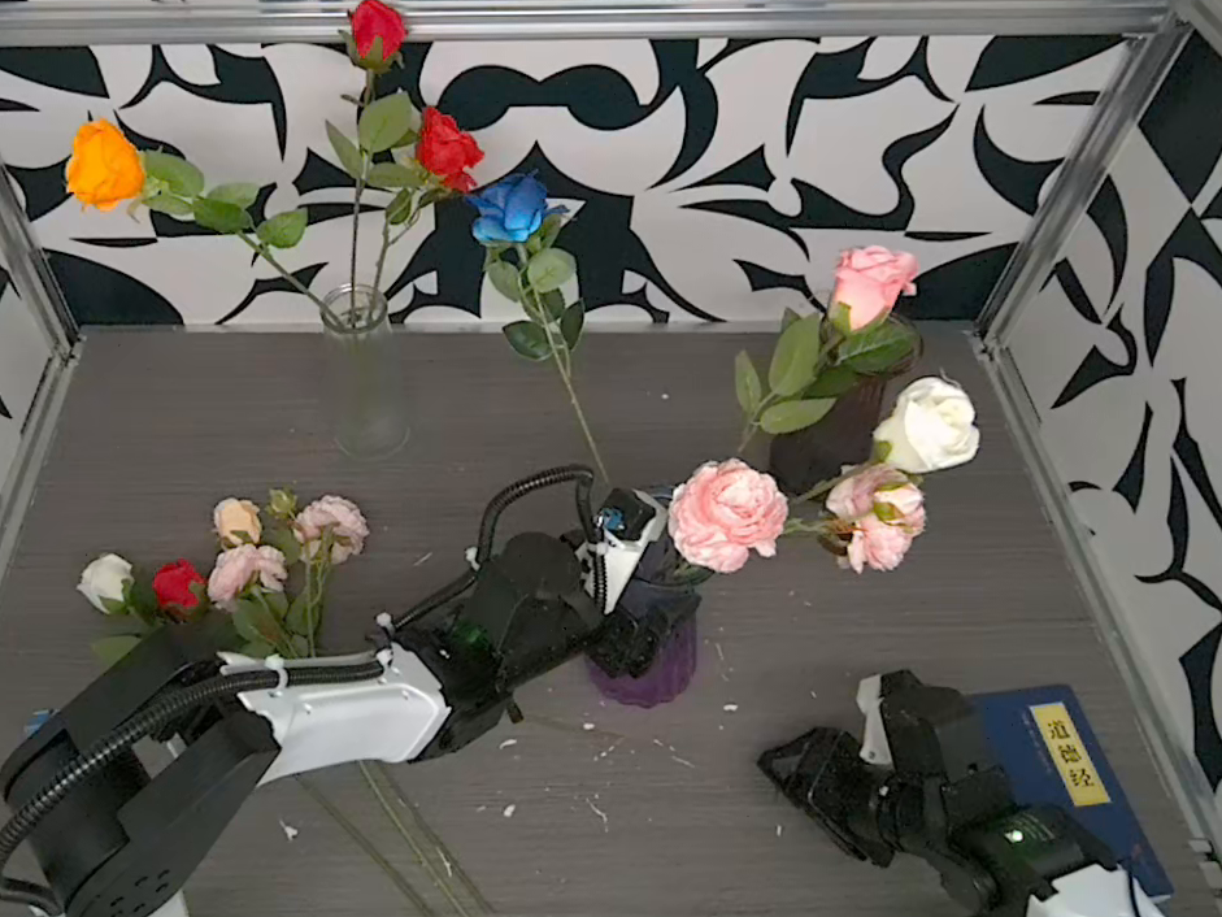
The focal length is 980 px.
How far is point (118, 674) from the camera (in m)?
0.50
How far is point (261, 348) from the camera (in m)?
1.27
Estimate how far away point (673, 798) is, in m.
0.88
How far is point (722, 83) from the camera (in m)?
1.04
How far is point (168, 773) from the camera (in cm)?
46.5
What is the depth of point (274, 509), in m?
1.04
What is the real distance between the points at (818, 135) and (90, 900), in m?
1.00
